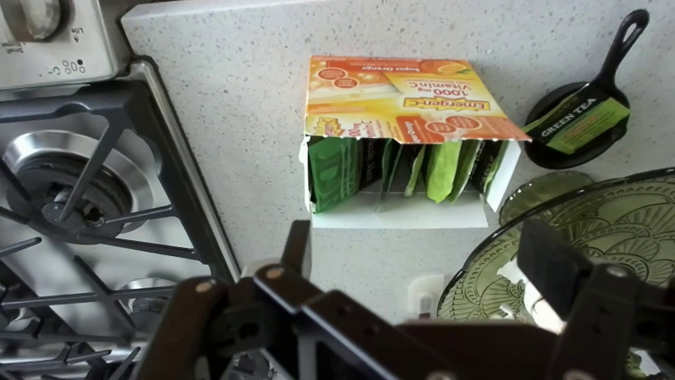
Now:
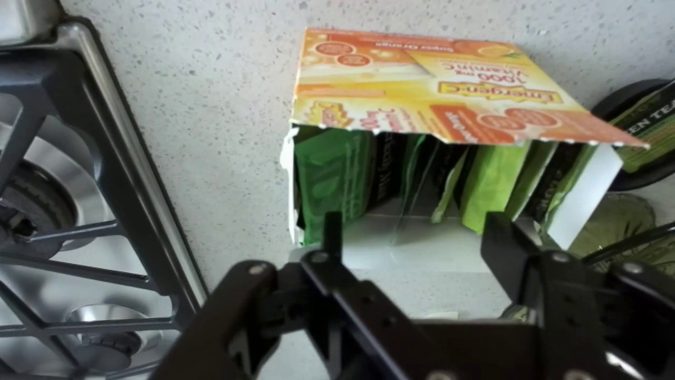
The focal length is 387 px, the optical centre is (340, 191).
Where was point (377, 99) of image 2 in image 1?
[360, 114]
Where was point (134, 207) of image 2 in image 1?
[184, 195]
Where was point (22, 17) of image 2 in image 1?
[109, 60]
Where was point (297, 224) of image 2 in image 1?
[310, 199]
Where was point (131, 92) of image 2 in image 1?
[180, 107]
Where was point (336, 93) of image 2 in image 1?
[333, 110]
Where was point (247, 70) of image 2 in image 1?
[267, 88]
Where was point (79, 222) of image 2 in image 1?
[134, 209]
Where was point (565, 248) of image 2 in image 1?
[495, 210]
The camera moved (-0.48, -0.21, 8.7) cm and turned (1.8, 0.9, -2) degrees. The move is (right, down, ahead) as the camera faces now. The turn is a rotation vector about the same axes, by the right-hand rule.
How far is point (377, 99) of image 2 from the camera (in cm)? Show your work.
Match in image 1: (360, 114)
Lens distortion: small
Corrected for the turn = (360, 114) rotated by (-1.8, -0.9, 2) degrees = (356, 127)
Parallax in y = 127 − 99 = 28 px
Pixels from centre = 127 − 191 = -64 px
Depth = (focal length × move down − pixels from centre × move ahead) ÷ parallax = (387 × (-0.21) − (-64) × 8.7) ÷ 28 = (-81.27 − (-556.8)) ÷ 28 = 475.53 ÷ 28 = 17.0 cm
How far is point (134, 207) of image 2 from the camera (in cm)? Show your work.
Match in image 1: (184, 195)
Lens distortion: small
Corrected for the turn = (184, 195) rotated by (-1.8, -0.9, 2) degrees = (177, 202)
Parallax in x = 177 − 134 = 43 px
Pixels from centre = 177 − 340 = -163 px
Depth = (focal length × move right − pixels from centre × move ahead) ÷ parallax = (387 × (-0.48) − (-163) × 8.7) ÷ 43 = (-185.76 − (-1418.1)) ÷ 43 = 1232.34 ÷ 43 = 28.7 cm
